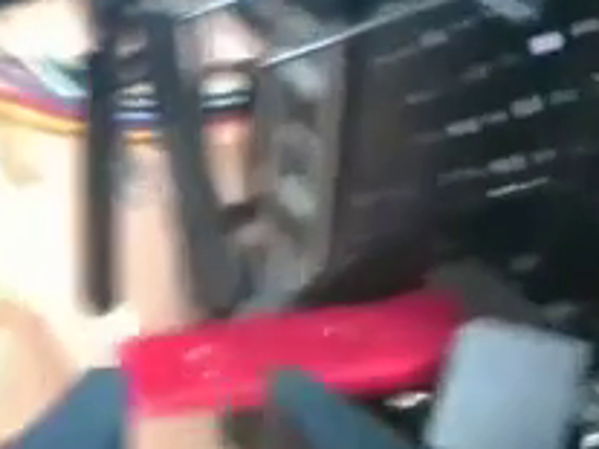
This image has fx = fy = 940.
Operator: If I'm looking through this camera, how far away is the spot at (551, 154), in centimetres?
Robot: 34.2cm, roughly.
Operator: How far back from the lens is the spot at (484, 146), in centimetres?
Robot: 36.9cm or so.
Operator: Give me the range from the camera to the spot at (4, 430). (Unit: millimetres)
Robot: 426mm from the camera.
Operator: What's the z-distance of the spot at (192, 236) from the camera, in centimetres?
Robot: I'd say 27.8cm.
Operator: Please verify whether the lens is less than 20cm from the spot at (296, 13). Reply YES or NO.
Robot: NO
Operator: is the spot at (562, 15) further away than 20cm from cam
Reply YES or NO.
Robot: YES
